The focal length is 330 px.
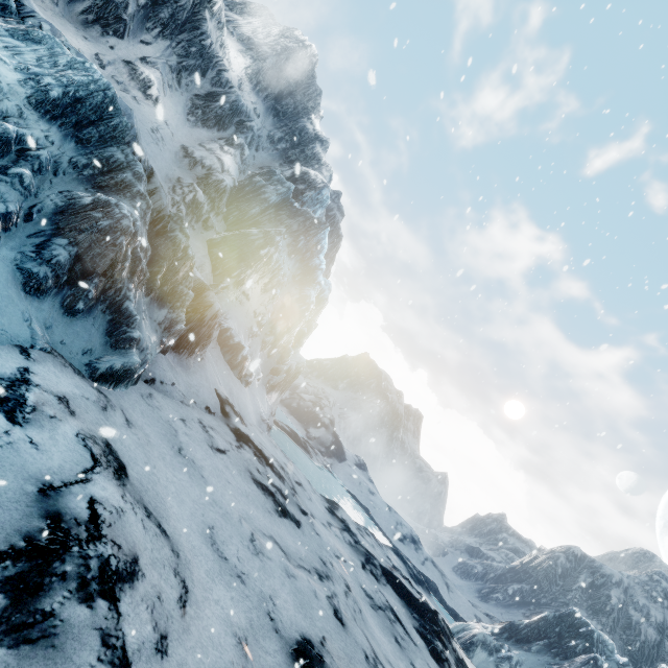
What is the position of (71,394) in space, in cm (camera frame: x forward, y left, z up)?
(626, 492, -113)

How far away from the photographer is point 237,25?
31172 mm

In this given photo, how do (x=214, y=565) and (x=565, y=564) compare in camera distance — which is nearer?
(x=214, y=565)

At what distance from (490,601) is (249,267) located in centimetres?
6663

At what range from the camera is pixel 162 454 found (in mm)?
7926

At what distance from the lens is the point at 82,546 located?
396 cm

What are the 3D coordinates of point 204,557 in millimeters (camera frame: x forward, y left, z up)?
(6191, 2409, -4150)

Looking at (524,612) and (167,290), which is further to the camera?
(524,612)

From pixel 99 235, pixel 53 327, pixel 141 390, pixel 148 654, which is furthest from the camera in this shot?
pixel 141 390

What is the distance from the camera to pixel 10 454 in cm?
427

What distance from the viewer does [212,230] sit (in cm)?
2202

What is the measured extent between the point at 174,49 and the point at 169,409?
24.1 m

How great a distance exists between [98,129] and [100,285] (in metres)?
4.35

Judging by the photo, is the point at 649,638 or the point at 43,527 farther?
the point at 649,638

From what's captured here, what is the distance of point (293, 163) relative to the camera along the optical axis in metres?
33.4

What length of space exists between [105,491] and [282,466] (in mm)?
12591

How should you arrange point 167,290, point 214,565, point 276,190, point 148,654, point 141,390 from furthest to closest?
point 276,190, point 167,290, point 141,390, point 214,565, point 148,654

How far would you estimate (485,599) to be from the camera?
5597cm

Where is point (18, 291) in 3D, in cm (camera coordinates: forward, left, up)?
(647, 612, 82)

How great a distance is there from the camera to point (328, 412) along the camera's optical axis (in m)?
57.0

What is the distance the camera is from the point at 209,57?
23891 mm

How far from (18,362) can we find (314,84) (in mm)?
41992

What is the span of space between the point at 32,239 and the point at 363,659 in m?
11.9
